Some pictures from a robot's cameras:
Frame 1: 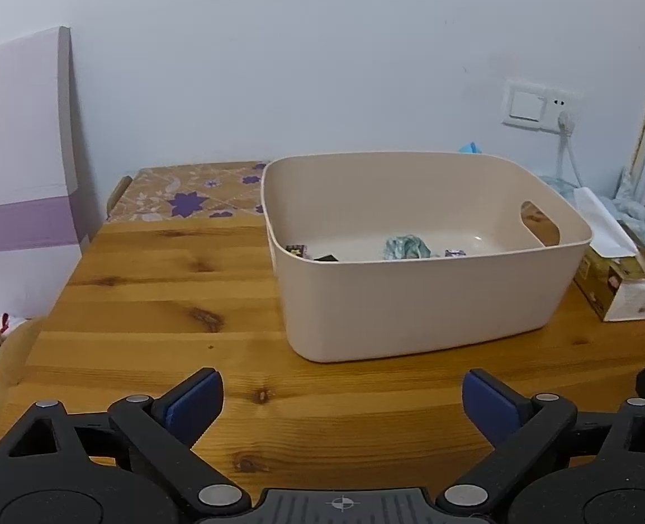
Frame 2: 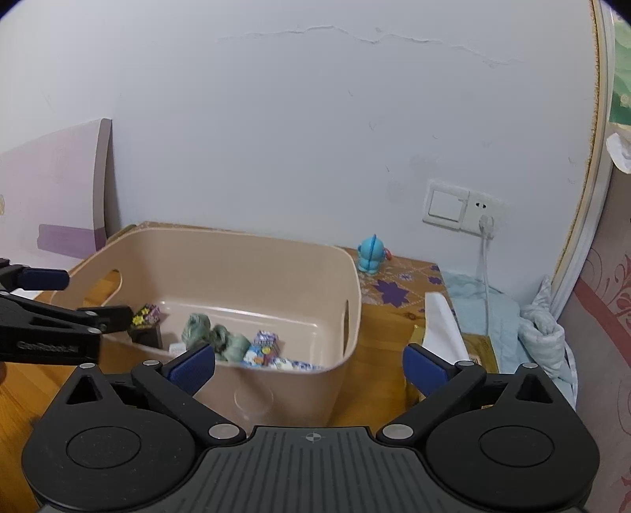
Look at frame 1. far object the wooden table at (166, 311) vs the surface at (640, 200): surface at (640, 200)
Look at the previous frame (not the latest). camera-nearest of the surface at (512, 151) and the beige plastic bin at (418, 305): beige plastic bin at (418, 305)
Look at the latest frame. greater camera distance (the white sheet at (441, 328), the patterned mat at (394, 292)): patterned mat
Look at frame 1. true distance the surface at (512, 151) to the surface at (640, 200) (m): 0.387
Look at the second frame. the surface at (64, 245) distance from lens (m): 0.640
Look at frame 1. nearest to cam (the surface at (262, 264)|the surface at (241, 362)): surface at (241, 362)
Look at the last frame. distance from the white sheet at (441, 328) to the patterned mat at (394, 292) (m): 0.211
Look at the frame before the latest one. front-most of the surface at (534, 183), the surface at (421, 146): surface at (534, 183)
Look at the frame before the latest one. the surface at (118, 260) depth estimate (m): 0.476
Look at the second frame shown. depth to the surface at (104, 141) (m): 0.558
